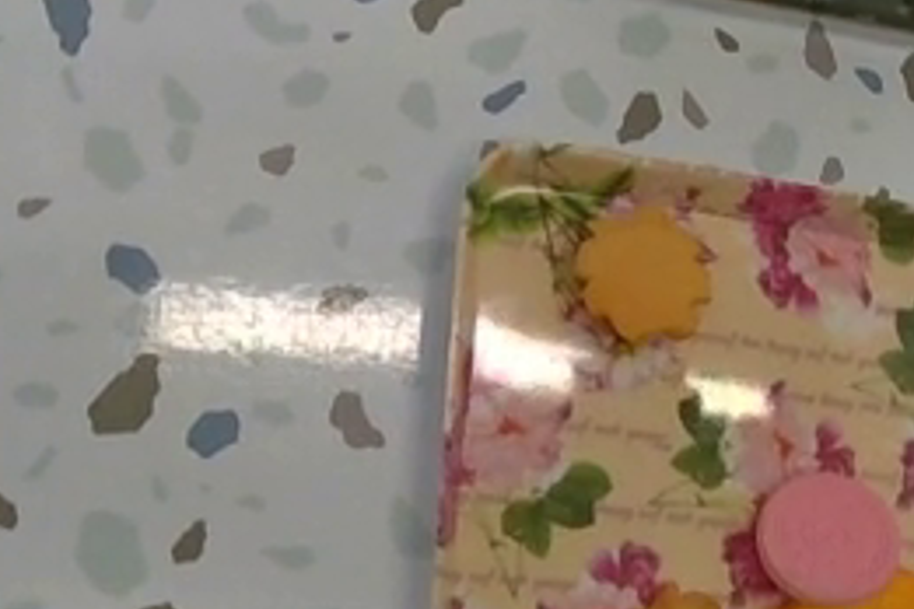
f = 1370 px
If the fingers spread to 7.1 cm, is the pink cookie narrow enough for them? yes
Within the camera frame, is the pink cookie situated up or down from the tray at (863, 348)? down
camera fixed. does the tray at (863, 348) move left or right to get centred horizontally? left
